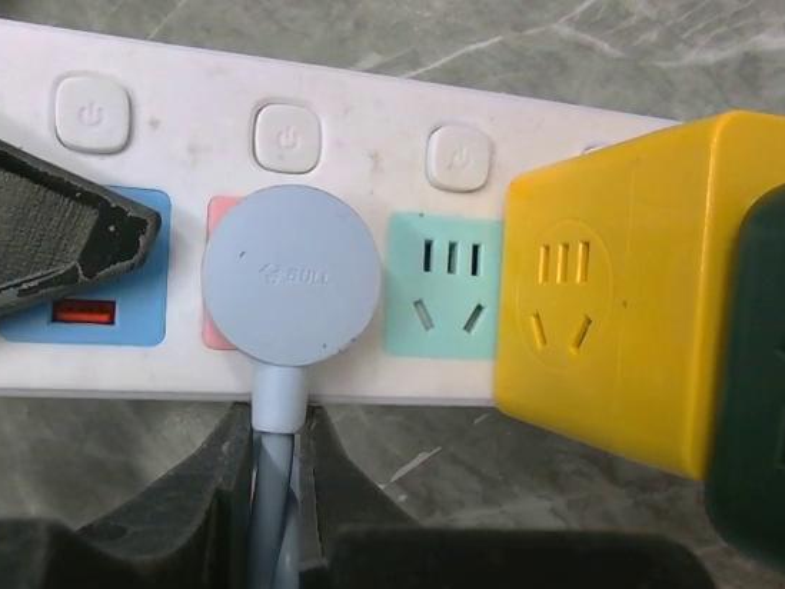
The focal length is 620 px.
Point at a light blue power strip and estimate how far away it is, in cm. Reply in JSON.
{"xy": [135, 292], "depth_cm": 13.2}
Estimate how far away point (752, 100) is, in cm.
23.6
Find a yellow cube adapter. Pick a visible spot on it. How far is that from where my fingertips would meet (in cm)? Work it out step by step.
Where the fingertips would meet: pixel (280, 418), depth ~ 14.9 cm
Yellow cube adapter: pixel (624, 218), depth ~ 11.1 cm
Forward = object depth - fingertip depth = 11.1 - 14.9 = -3.8 cm
Right of the fingertips ~ 6.3 cm
Down from the fingertips ~ -4.1 cm
Straight-line distance = sqrt(forward**2 + right**2 + down**2) = sqrt((-3.8)**2 + 6.3**2 + (-4.1)**2) = 8.4 cm
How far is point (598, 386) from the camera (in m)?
0.115
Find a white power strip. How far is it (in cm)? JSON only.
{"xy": [198, 125], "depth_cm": 13.3}
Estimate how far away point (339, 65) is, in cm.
26.3
